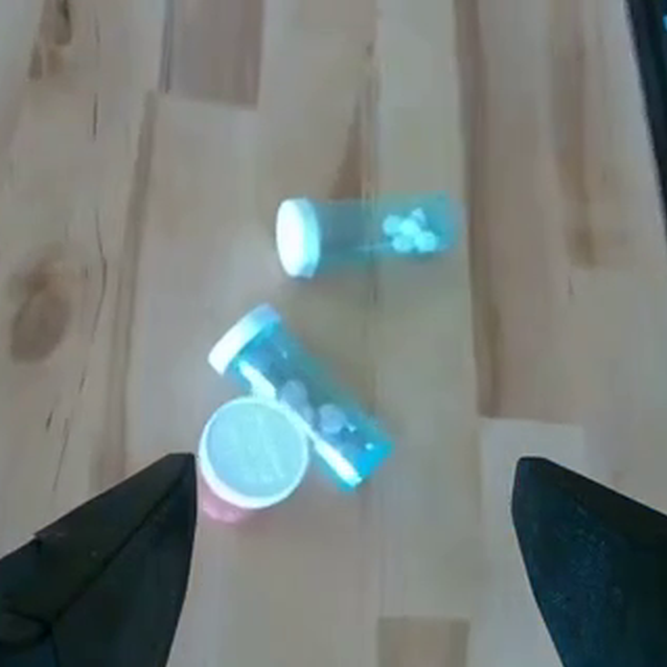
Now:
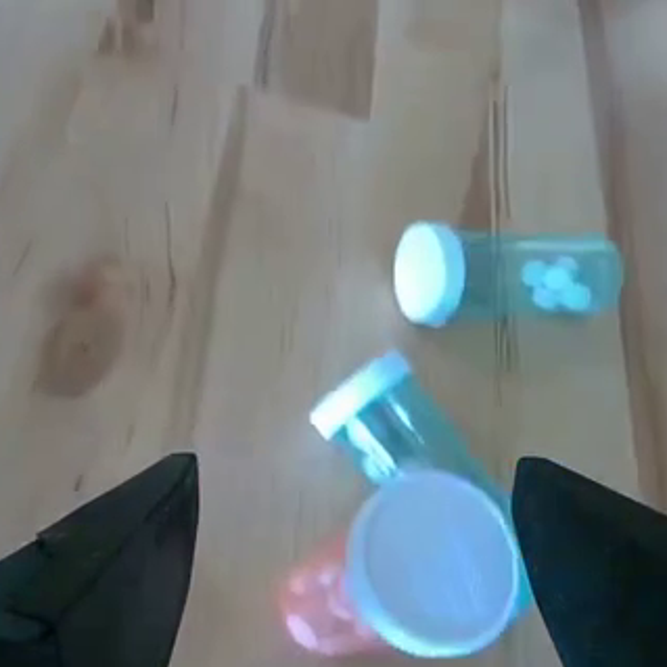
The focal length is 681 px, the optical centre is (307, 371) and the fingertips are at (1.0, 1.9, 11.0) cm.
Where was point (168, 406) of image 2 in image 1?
[108, 358]
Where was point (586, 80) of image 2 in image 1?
[454, 42]
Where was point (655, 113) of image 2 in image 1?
[518, 63]
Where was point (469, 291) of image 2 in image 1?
[333, 247]
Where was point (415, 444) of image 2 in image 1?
[286, 371]
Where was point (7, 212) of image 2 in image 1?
out of view
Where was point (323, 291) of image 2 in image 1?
[221, 257]
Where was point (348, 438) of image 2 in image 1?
[239, 371]
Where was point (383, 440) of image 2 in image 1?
[264, 370]
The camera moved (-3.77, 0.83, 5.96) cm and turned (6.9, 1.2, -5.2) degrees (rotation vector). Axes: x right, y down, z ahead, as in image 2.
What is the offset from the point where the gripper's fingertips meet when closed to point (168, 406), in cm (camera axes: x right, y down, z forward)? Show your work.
In image 1: (108, 358)
Lens distortion: small
With the camera's turn undone = (108, 358) rotated by (-6.9, -1.2, 5.2) degrees = (90, 421)
Shift in x = 90 - 168 = -78 px
Pixels from centre = 90 - 307 = -217 px
Depth = (focal length * move right - pixels from centre * move ahead) / shift = (681 * (-3.77) - (-217) * 5.96) / (-78) = (-2567.37 - (-1293.32)) / (-78) = -1274.05 / (-78) = 16.3 cm
Right of the camera = (x - centre x) * depth / focal length = (168 - 307) * 16.3 / 681 = -3.3 cm
Down from the camera = (y - centre y) * depth / focal length = (406 - 371) * 16.3 / 681 = 0.8 cm
Offset = (right, down, depth) - fingertips = (-3.3, 0.8, 16.3) - (1.0, 1.9, 11.0) = (-4.3, -1.1, 5.3) cm
Between the fingers? no
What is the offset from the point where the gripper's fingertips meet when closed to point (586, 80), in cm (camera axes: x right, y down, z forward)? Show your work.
In image 1: (454, 42)
Lens distortion: small
With the camera's turn undone = (454, 42) rotated by (-6.9, -1.2, 5.2) degrees = (457, 152)
Shift in x = 457 - 586 = -129 px
Pixels from centre = 457 - 307 = 150 px
Depth = (focal length * move right - pixels from centre * move ahead) / shift = (681 * (-3.77) - 150 * 5.96) / (-129) = (-2567.37 - 894) / (-129) = -3461.37 / (-129) = 26.8 cm
Right of the camera: about 11.1 cm
Down from the camera: about -11.6 cm
Offset = (right, down, depth) - fingertips = (11.1, -11.6, 26.8) - (1.0, 1.9, 11.0) = (10.1, -13.5, 15.8) cm
Between the fingers? no
